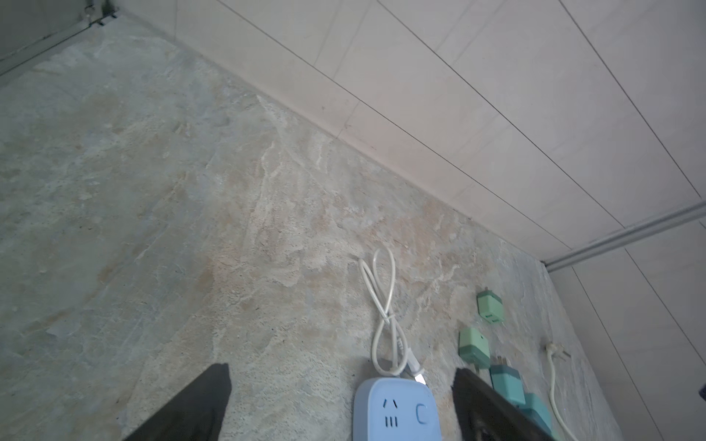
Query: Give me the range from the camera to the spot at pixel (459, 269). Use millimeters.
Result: about 499 millimeters
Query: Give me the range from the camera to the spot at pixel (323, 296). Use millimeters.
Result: about 308 millimeters
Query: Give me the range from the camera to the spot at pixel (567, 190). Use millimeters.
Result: about 592 millimeters
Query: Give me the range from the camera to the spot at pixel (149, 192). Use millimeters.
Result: about 257 millimeters
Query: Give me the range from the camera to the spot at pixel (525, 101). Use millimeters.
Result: about 448 millimeters
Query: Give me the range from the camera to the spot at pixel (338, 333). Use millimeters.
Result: about 294 millimeters
